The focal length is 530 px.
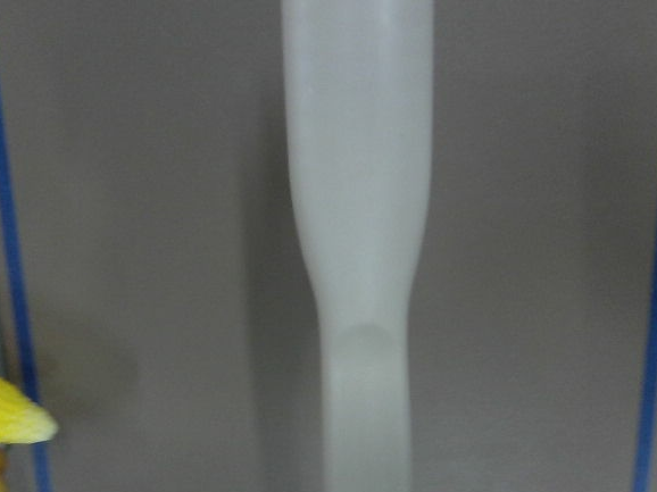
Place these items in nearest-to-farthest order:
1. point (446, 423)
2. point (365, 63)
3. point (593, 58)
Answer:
point (365, 63)
point (593, 58)
point (446, 423)

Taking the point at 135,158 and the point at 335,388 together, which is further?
the point at 135,158

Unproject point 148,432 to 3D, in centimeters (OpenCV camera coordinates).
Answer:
(-11.8, 12.3, 34.2)

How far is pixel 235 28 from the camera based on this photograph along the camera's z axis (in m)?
0.296

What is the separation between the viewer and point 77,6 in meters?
0.296

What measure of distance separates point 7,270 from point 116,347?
0.082 meters

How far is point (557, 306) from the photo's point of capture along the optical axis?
0.318 metres

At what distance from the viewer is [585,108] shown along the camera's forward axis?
0.297 metres

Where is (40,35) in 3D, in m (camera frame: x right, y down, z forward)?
(-0.165, -0.120, 0.299)

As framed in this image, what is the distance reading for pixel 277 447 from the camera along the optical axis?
34.1 centimetres

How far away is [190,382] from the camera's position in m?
0.335

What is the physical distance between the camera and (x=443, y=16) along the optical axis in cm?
29.1

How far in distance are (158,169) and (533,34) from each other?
0.226m

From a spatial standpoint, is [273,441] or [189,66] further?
[273,441]

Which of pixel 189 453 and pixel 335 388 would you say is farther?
pixel 189 453

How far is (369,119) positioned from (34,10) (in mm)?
268

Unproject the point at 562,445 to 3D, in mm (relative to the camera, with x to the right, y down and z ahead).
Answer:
(148, 127, 334)

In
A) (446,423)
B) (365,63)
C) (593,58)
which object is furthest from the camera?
(446,423)

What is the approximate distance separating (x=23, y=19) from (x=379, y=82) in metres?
0.270

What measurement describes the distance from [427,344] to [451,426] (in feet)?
0.188

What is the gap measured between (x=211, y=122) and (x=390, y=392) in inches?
8.77

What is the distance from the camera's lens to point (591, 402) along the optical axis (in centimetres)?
32.8

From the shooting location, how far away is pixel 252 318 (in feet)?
1.072
